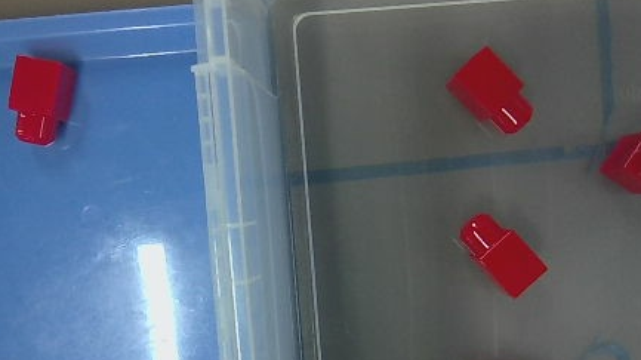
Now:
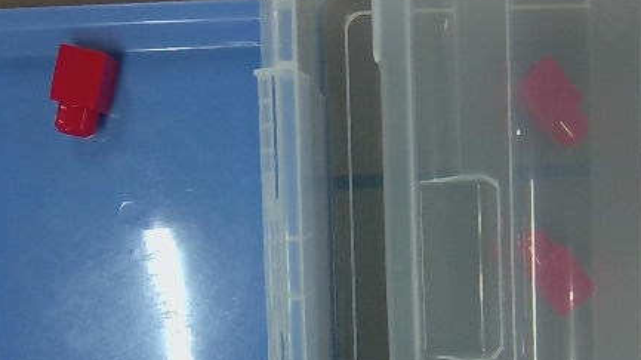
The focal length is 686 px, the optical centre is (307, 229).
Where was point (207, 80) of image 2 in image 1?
[163, 85]
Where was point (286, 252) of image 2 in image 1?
[228, 240]
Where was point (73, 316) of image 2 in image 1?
[41, 320]
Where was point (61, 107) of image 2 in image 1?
[20, 116]
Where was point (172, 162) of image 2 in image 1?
[132, 166]
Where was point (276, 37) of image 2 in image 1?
[209, 34]
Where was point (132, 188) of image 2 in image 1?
[94, 193]
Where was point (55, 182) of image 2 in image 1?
[19, 191]
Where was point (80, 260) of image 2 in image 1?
[46, 265]
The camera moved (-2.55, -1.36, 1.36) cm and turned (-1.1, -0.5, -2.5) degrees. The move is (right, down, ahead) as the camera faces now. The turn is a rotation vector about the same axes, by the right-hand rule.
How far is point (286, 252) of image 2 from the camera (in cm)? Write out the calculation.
In image 1: (228, 240)
Lens distortion: small
Without the rotation = (228, 240) rotated by (1.1, 0.5, 2.5) degrees = (234, 224)
Disparity in x = 234 − 286 = -52 px
Pixels from centre = 234 − 307 = -73 px
Depth = (focal length × move right − pixels from centre × move ahead) ÷ disparity = (686 × (-2.55) − (-73) × 1.36) ÷ (-52) = (-1749.3 − (-99.28)) ÷ (-52) = -1650.02 ÷ (-52) = 31.7 cm
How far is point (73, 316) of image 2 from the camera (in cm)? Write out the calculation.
In image 1: (41, 320)
Lens distortion: small
Without the rotation = (41, 320) rotated by (1.1, 0.5, 2.5) degrees = (45, 295)
Disparity in x = 45 − 73 = -28 px
Pixels from centre = 45 − 307 = -262 px
Depth = (focal length × move right − pixels from centre × move ahead) ÷ disparity = (686 × (-2.55) − (-262) × 1.36) ÷ (-28) = (-1749.3 − (-356.32)) ÷ (-28) = -1392.98 ÷ (-28) = 49.7 cm
